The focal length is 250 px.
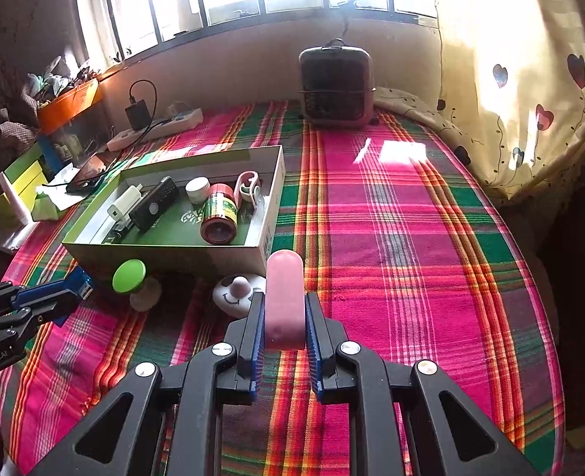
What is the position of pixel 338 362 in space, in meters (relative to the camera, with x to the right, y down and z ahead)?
(0.016, 0.041, 0.076)

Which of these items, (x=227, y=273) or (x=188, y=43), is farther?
(x=188, y=43)

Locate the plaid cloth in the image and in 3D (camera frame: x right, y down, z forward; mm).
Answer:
(407, 248), at (95, 9, 195)

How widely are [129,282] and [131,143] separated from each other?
1.543ft

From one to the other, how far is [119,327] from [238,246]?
0.422 ft

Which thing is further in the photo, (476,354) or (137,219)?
(137,219)

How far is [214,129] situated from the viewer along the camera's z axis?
0.440 meters

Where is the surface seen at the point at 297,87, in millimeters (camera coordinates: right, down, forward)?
(13, -341, 503)

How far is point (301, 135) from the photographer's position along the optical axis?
365 millimetres

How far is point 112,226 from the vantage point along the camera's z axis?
0.260m

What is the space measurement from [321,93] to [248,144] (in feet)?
0.455

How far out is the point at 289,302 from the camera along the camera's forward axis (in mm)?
107

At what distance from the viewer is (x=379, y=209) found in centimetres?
23.3

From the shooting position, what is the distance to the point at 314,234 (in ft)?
0.713

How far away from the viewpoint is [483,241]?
7.39 inches

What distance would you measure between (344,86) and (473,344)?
356 millimetres

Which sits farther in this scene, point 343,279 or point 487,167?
point 487,167

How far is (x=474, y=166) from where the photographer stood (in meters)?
0.353
